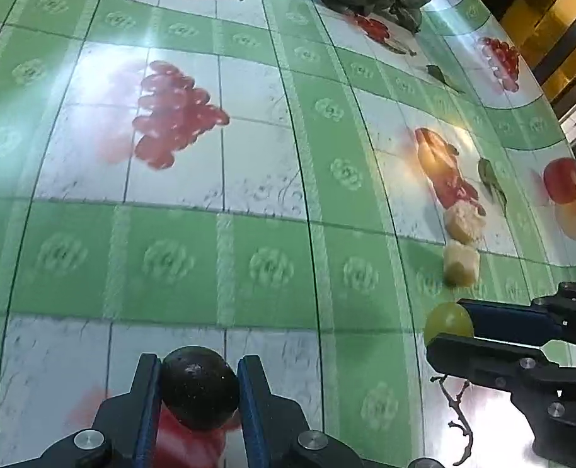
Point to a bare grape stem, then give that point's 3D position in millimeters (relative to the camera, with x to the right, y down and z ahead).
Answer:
(462, 421), at (110, 104, 195)

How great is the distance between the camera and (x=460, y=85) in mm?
409

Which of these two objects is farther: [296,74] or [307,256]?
[296,74]

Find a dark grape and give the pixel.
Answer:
(200, 388)

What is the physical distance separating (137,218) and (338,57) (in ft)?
0.793

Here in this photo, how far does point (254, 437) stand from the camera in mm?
83

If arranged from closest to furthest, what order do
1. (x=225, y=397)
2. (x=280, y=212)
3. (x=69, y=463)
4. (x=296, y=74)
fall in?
(x=69, y=463)
(x=225, y=397)
(x=280, y=212)
(x=296, y=74)

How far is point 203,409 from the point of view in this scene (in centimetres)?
10.6

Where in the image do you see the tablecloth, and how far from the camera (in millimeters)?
(51,242), 152 millimeters

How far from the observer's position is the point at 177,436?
13.5 centimetres

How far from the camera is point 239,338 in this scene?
166 mm

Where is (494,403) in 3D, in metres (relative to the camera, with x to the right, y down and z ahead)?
(0.141, 0.102, 0.211)

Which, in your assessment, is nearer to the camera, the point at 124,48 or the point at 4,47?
the point at 4,47

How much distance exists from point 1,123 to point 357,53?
0.304 m

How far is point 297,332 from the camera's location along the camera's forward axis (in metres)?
0.178

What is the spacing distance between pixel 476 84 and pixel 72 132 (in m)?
0.452

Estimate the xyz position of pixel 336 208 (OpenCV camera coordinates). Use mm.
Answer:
(28, -15, 225)

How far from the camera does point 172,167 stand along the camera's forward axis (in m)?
0.195

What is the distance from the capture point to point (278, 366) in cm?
16.7

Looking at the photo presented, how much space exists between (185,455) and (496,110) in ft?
1.535
